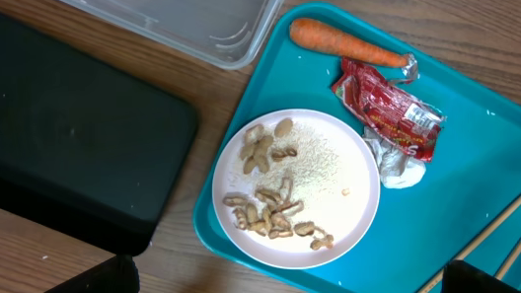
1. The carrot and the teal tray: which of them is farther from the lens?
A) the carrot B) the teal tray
B) the teal tray
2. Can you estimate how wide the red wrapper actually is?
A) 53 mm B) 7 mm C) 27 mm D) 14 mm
A) 53 mm
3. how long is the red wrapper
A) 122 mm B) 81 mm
A) 122 mm
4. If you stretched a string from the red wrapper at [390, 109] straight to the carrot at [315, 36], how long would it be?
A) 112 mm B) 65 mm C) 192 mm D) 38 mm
A) 112 mm
